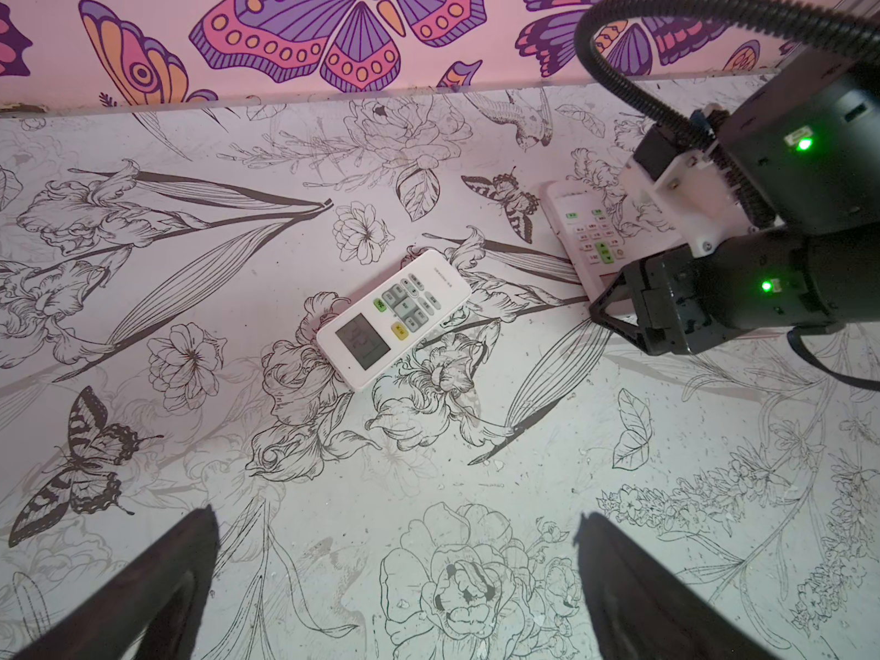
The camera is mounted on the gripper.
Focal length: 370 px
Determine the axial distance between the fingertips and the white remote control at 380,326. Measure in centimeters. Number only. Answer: 19.9
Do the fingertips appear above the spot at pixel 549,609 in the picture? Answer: yes
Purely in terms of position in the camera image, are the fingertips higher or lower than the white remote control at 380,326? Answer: lower
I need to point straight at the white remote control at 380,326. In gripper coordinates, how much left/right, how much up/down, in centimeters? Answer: left by 0.8, down by 4.6
